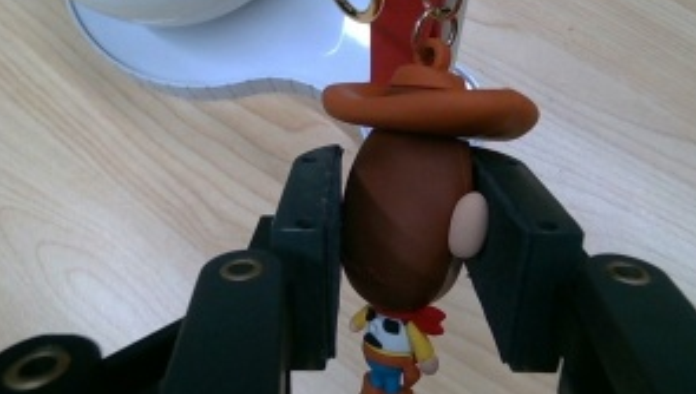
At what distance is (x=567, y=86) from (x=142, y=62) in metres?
0.209

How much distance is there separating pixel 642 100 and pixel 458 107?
0.664 feet

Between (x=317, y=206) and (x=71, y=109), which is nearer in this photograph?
(x=317, y=206)

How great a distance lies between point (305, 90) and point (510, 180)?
0.176 m

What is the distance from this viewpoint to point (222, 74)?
0.246 m

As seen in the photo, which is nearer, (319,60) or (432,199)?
(432,199)

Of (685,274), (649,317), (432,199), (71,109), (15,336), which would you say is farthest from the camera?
(71,109)

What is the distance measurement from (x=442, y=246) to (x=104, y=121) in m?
0.229

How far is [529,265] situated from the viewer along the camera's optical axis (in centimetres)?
7.3

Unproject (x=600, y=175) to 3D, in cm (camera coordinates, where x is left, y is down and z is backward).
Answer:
(-11.7, -1.0, -23.4)

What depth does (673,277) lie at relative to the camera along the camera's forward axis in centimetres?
22.2

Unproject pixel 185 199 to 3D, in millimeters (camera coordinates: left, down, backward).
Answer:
(78, 1, -250)

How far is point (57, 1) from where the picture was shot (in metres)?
0.280

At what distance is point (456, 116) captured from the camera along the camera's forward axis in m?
0.082

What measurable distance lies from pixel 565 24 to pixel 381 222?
21.2 centimetres

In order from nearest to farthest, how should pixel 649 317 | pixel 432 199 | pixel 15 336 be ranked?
1. pixel 649 317
2. pixel 432 199
3. pixel 15 336

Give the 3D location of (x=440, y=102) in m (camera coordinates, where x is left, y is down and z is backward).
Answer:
(-0.015, -0.015, -0.082)

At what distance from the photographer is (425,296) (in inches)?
3.51

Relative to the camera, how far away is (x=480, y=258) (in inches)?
3.56

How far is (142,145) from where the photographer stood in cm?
25.8

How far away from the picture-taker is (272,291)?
67mm

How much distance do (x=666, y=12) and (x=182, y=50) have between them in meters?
0.242

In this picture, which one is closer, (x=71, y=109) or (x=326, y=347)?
(x=326, y=347)
